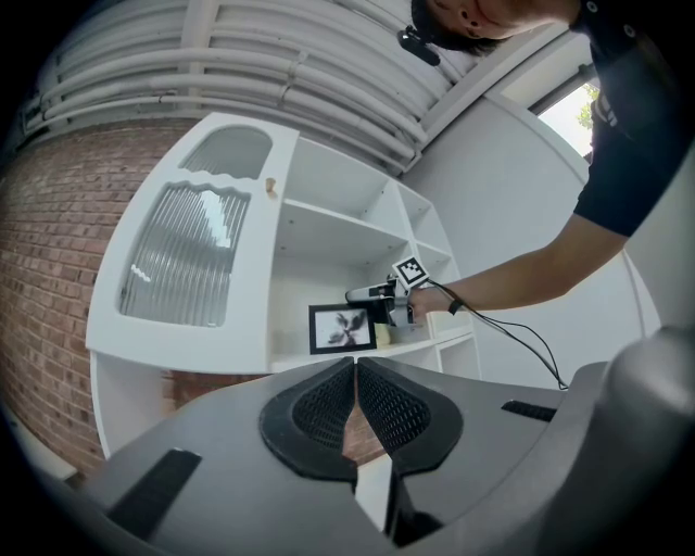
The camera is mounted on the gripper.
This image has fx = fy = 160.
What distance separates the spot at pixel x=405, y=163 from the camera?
1.147 m

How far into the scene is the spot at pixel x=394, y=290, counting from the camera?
0.359 m

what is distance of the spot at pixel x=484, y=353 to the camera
0.733 m

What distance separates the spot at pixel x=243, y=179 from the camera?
0.271 m

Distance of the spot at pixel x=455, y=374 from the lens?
0.550 m

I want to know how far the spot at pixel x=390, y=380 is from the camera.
0.072 m

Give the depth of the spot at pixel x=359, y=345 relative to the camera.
0.363 m

